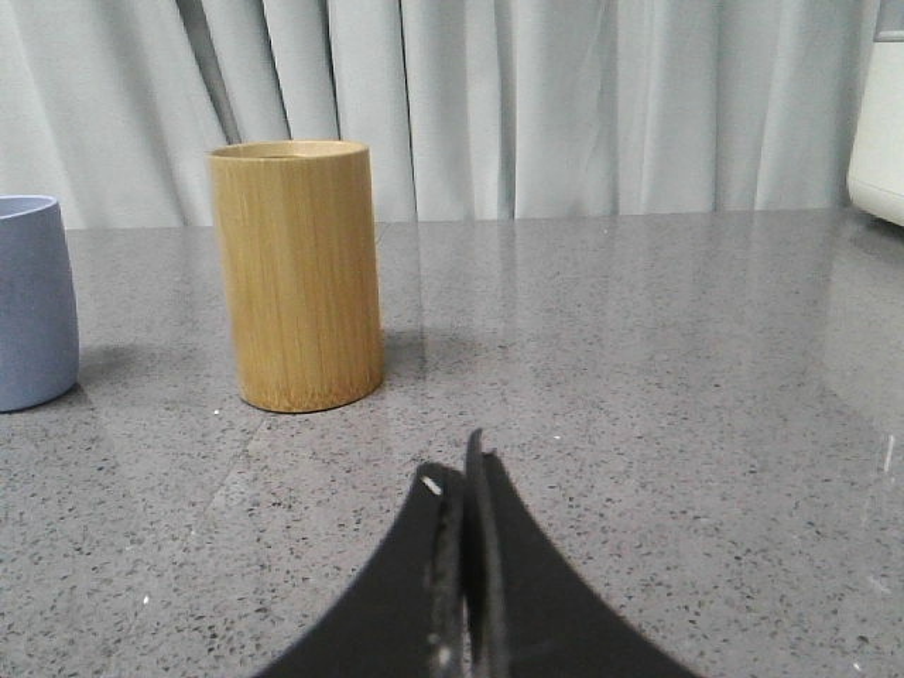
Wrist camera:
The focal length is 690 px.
- Can the hand, opened 50mm, get around the bamboo holder?
- no
- what is distance between the bamboo holder at [294, 276] and the blue cup at [36, 300]
Roughly is fine.
- ~143mm
- Sanity check: how long is the bamboo holder really? Roughly is fine.
- ~150mm
